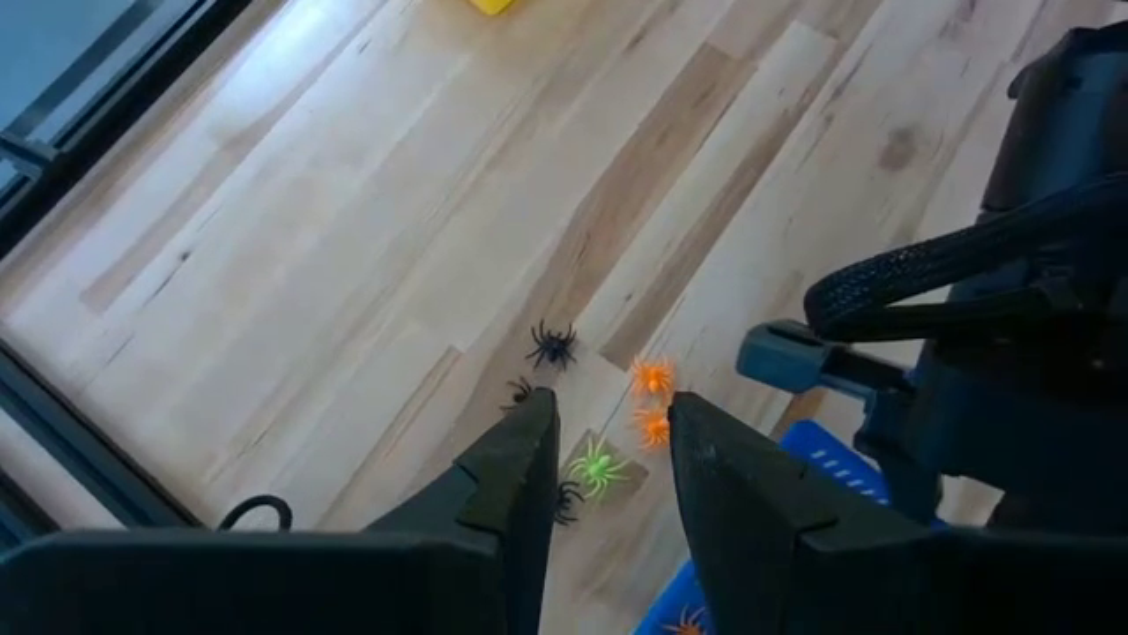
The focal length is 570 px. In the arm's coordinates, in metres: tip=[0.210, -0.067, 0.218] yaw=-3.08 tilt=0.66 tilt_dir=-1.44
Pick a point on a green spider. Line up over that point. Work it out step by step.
Green spider: pixel (593, 466)
Spot straight below the gripper: (609, 476)
Offset right in the picture ≈ -0.010 m
Offset up in the picture ≈ 0.006 m
Picture right, in the arm's axes = (cos(yaw), sin(yaw)) = (cos(-3.08), sin(-3.08)) = (-0.998, -0.062)
Picture up, in the arm's axes = (-sin(yaw), cos(yaw)) = (0.062, -0.998)
Move = offset right * picture right + offset up * picture up = -0.010 * (-0.998, -0.062) + 0.006 * (0.062, -0.998) = (0.010, -0.005) m
New position = tip + move = (0.210, -0.067) + (0.010, -0.005) = (0.220, -0.072) m
Length of the move = sqrt(0.010^2 + (-0.005)^2) = 0.011 m
Lined up before moving (within 0.02 m)? 0.011 < 0.02, so yes
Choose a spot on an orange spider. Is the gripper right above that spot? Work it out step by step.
Orange spider: pixel (653, 420)
Spot straight below the gripper: (609, 476)
Offset right in the picture ≈ 0.026 m
Offset up in the picture ≈ 0.031 m
Picture right, in the arm's axes = (cos(yaw), sin(yaw)) = (cos(-3.08), sin(-3.08)) = (-0.998, -0.062)
Picture up, in the arm's axes = (-sin(yaw), cos(yaw)) = (0.062, -0.998)
Move = offset right * picture right + offset up * picture up = 0.026 * (-0.998, -0.062) + 0.031 * (0.062, -0.998) = (-0.024, -0.033) m
New position = tip + move = (0.210, -0.067) + (-0.024, -0.033) = (0.186, -0.100) m
Length of the move = sqrt((-0.024)^2 + (-0.033)^2) = 0.041 m
Lined up (within 0.02 m)? 0.041 >= 0.02, so no
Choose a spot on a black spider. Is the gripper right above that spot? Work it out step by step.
Black spider: pixel (554, 341)
Spot straight below the gripper: (609, 476)
Offset right in the picture ≈ -0.032 m
Offset up in the picture ≈ 0.080 m
Picture right, in the arm's axes = (cos(yaw), sin(yaw)) = (cos(-3.08), sin(-3.08)) = (-0.998, -0.062)
Picture up, in the arm's axes = (-sin(yaw), cos(yaw)) = (0.062, -0.998)
Move = offset right * picture right + offset up * picture up = -0.032 * (-0.998, -0.062) + 0.080 * (0.062, -0.998) = (0.037, -0.078) m
New position = tip + move = (0.210, -0.067) + (0.037, -0.078) = (0.247, -0.145) m
Length of the move = sqrt(0.037^2 + (-0.078)^2) = 0.086 m
Lined up (within 0.02 m)? 0.086 >= 0.02, so no
